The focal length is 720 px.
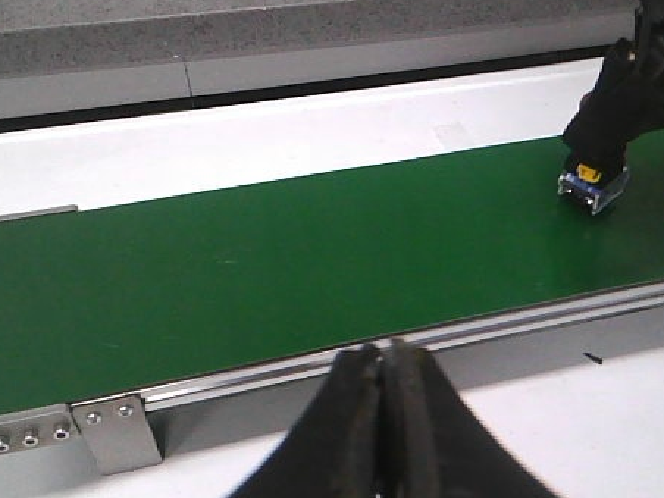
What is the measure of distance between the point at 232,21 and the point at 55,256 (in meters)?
0.271

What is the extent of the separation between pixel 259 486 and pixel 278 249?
379 mm

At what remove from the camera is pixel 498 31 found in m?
0.686

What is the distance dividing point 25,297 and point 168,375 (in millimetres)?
108

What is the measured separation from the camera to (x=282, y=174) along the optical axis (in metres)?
0.612

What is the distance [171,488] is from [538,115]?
0.454 metres

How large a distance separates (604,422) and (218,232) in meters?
0.268

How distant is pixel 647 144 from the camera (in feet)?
1.680

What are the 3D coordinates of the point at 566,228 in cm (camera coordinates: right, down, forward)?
(15.1, -1.3, 45.5)

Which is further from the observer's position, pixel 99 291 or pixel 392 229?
pixel 392 229

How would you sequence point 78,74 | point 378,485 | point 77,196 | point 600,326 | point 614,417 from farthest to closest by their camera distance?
point 78,74 > point 77,196 > point 600,326 > point 614,417 > point 378,485

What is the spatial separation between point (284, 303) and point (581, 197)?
0.658 feet

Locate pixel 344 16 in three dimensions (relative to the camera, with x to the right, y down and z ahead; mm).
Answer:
(11, -206, 635)

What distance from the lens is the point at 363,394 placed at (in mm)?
101

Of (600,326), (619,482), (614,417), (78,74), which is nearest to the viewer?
(619,482)

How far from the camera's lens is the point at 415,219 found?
0.468 meters

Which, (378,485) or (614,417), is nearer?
(378,485)

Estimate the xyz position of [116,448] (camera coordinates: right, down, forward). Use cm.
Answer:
(-11.7, 10.9, 40.9)

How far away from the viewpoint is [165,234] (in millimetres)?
467

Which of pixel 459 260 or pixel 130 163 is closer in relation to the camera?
pixel 459 260

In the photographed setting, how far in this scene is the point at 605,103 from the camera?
390 mm

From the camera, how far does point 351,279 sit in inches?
17.05

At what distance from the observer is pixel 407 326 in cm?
40.6
